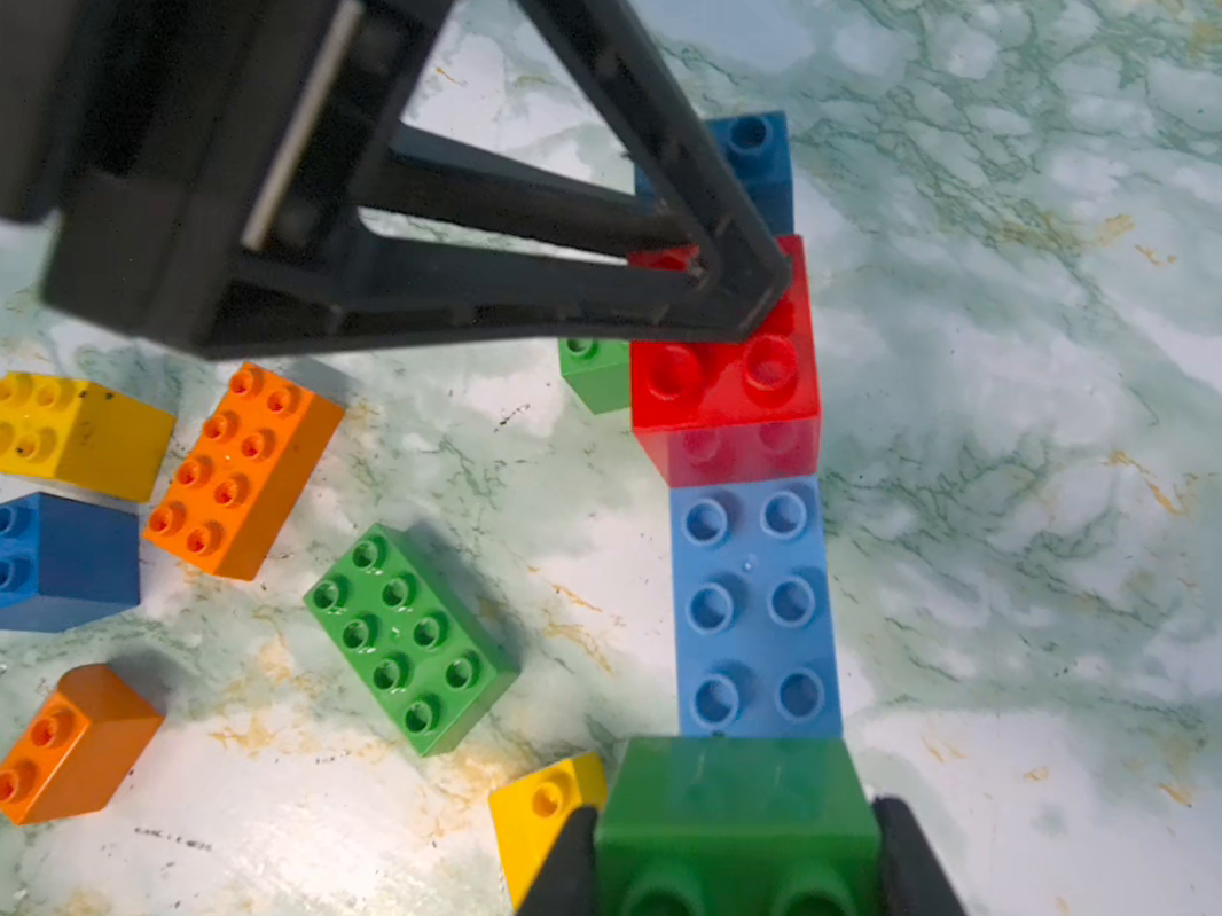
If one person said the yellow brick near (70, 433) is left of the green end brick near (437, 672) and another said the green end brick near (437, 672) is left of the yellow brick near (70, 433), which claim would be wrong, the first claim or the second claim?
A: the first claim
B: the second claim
B
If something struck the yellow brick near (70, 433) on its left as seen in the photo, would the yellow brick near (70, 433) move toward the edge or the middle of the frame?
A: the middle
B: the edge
A
